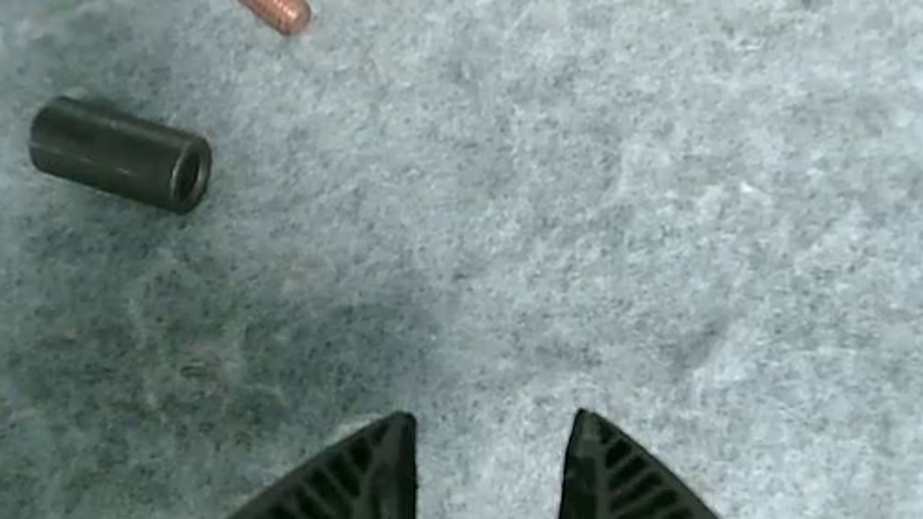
Operator: What is the longest measurement of the sleeve @ 123,152? Give it in cm.
Robot: Approximately 4 cm.
Operator: Do you know how wide the sleeve @ 123,152 is? Give it in cm.
Robot: Approximately 2 cm.
